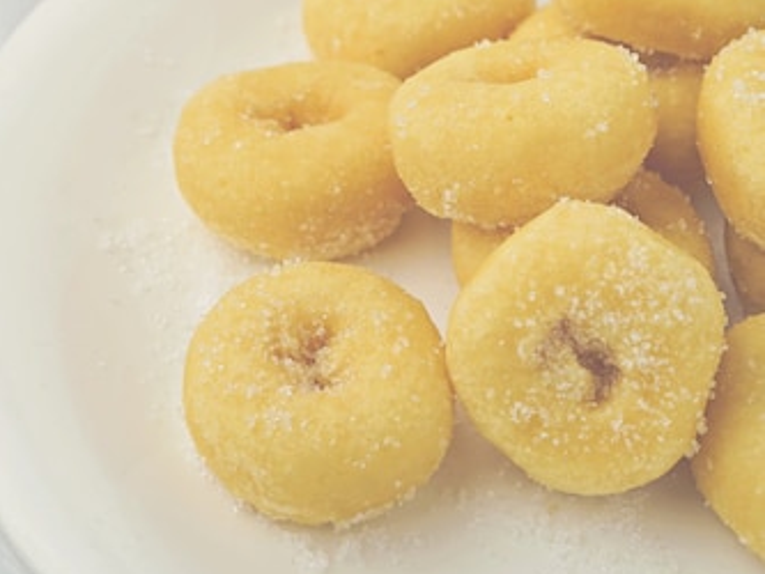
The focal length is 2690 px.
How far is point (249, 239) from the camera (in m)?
0.447
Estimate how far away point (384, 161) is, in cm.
44.7
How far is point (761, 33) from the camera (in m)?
0.439
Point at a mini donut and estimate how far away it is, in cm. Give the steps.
Pixel: (586, 350)
Edges: (570, 203), (603, 494)
Size in pixels = √((603 − 570)² + (494 − 203)²) = 293 px
Real size ≈ 4.4 cm
Distance from the camera = focal length × real size / size in pixels = 2690 × 4.4 / 293 = 40.4 cm
